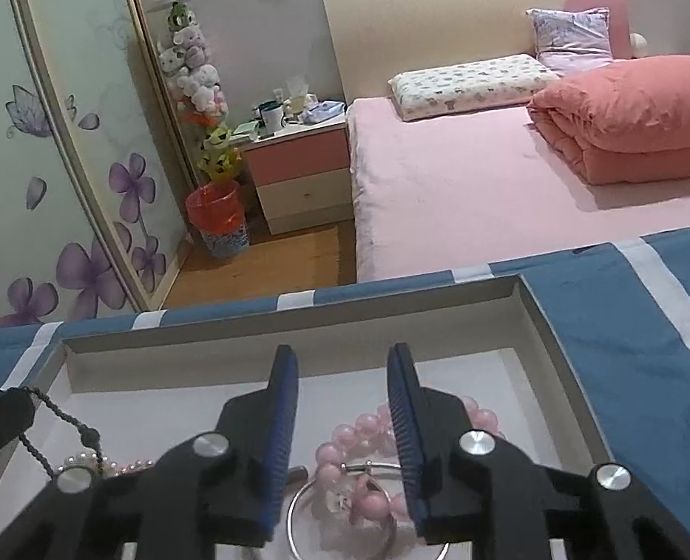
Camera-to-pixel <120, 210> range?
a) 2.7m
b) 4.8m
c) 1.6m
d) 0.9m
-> c
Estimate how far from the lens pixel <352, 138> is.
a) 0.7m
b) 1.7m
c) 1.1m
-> b
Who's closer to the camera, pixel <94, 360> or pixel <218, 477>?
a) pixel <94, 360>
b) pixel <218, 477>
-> b
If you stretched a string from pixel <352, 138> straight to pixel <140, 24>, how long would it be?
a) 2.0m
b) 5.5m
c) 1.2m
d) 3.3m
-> c
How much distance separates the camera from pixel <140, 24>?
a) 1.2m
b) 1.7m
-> b
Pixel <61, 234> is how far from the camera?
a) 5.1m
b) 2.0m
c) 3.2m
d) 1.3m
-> d
